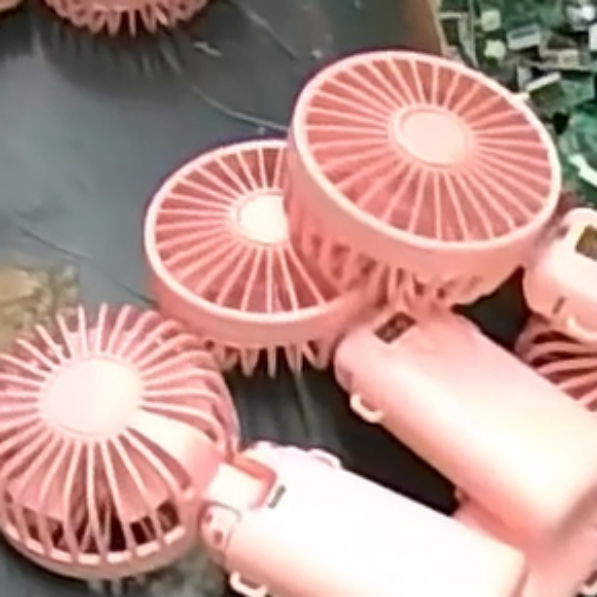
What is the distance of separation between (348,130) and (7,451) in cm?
15.2

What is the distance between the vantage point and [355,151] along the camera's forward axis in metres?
0.428

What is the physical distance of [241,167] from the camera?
1.589ft

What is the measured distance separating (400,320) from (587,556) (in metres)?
0.095

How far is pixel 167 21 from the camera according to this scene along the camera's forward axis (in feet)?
1.876

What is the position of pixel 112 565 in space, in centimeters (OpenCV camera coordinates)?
(-6.0, 8.5, 42.0)

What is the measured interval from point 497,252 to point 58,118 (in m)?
0.218

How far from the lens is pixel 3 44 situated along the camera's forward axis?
1.831ft

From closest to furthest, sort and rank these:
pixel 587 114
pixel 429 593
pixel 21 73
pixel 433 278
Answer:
pixel 429 593, pixel 433 278, pixel 587 114, pixel 21 73

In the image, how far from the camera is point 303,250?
45.4 cm

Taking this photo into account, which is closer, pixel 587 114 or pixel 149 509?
pixel 149 509

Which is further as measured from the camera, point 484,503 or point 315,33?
point 315,33

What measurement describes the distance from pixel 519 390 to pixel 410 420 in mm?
36

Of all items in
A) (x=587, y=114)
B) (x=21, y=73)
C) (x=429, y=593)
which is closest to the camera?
(x=429, y=593)

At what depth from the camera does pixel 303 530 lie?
0.399 meters

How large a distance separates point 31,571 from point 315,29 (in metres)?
0.268

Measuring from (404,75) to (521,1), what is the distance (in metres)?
0.098

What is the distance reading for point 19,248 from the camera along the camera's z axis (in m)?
0.499

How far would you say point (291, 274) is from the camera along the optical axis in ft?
1.519

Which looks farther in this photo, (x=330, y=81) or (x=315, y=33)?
(x=315, y=33)

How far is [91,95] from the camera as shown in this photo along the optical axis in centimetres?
55.4

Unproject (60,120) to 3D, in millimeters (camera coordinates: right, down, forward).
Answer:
(-100, -75, 546)

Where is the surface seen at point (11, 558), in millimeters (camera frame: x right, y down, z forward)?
(-97, 88, 441)
